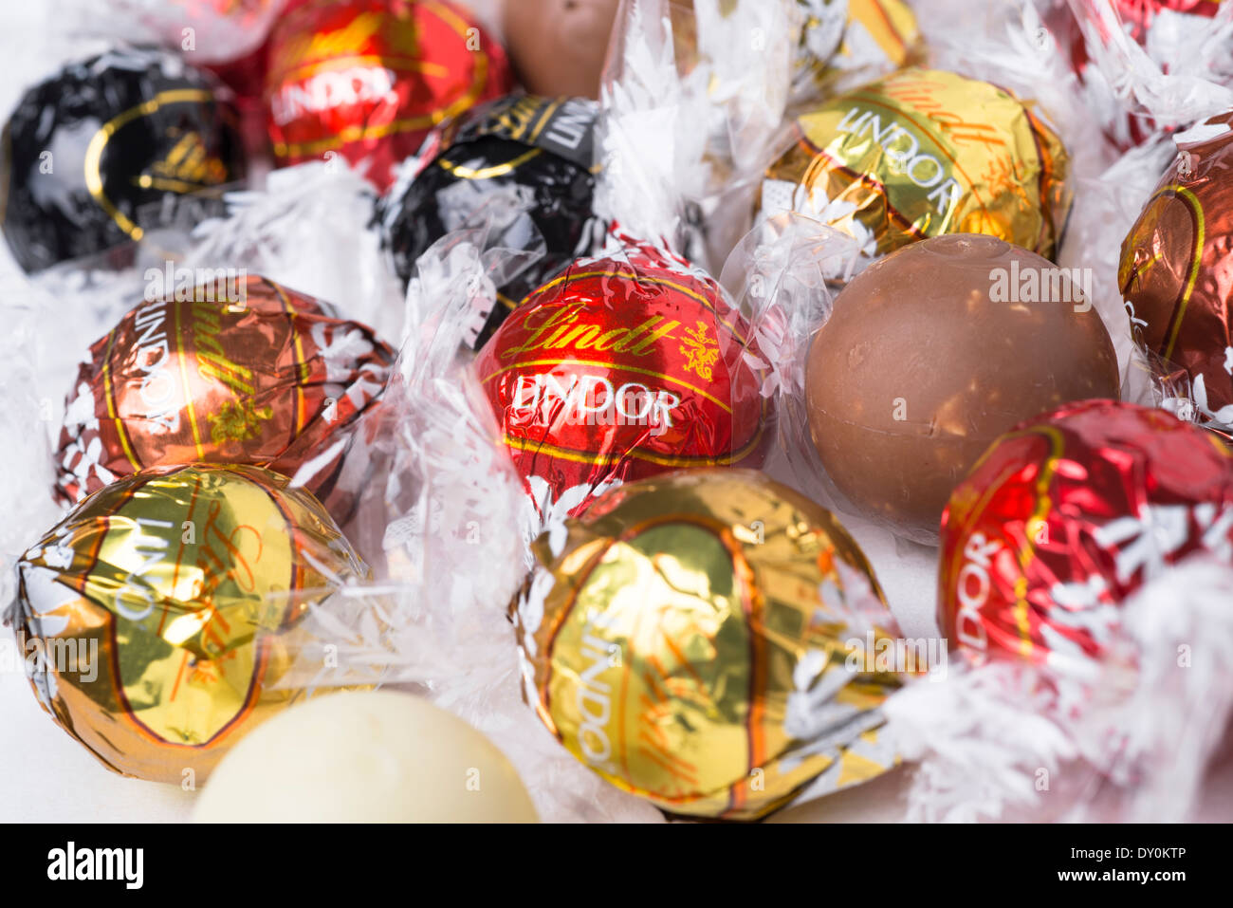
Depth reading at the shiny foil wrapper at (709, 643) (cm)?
Around 11.9 centimetres.
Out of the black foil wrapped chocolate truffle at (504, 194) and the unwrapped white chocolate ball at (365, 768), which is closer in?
The unwrapped white chocolate ball.
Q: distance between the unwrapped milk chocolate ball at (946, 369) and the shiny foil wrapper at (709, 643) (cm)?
Around 3.1 centimetres.
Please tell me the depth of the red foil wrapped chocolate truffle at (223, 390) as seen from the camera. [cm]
Around 14.8 centimetres.
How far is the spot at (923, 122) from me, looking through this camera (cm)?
Around 15.3 centimetres.
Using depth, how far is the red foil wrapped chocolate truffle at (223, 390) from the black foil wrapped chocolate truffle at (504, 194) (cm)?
Around 3.3 centimetres.
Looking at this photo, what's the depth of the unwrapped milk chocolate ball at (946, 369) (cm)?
Around 13.4 centimetres.
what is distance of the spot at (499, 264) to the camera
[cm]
Around 16.0 centimetres.
